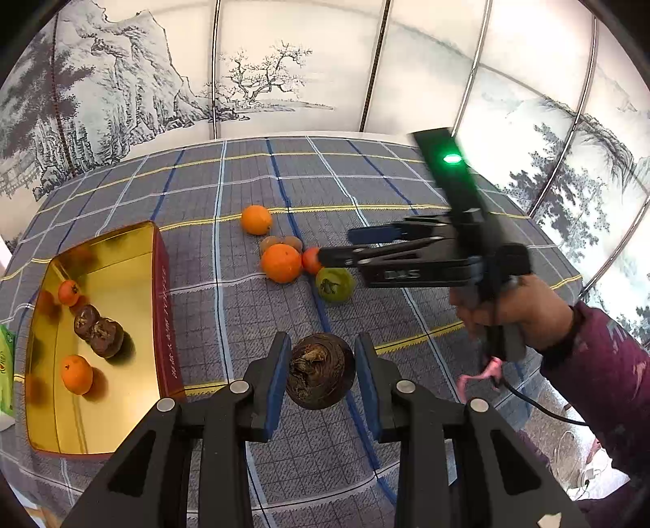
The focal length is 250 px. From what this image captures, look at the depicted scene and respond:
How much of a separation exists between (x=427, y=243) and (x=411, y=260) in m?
0.028

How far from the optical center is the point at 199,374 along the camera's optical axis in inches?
7.25

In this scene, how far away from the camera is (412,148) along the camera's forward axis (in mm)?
647

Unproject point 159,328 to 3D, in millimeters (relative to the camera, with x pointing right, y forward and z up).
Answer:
(-127, 161, -41)

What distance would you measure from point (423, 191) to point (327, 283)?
1.126 feet

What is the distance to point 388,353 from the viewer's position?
22.4 centimetres

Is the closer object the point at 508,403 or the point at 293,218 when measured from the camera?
the point at 508,403

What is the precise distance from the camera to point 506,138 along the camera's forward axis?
726mm

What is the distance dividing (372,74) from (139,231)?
0.812 m

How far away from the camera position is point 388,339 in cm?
23.4

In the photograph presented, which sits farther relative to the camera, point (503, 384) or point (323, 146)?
point (323, 146)

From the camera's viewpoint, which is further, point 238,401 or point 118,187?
point 118,187

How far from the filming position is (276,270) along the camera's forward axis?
0.239m

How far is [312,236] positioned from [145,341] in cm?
22.9

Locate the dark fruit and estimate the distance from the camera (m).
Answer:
[320, 371], 0.103 m

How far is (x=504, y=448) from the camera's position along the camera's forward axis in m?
0.044

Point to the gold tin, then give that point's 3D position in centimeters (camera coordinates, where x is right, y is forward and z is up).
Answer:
[157, 309], at (-13.6, 17.0, -2.7)

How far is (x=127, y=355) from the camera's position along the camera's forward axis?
0.585 ft

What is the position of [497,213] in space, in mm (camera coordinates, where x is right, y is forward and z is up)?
(411, 474, 147)
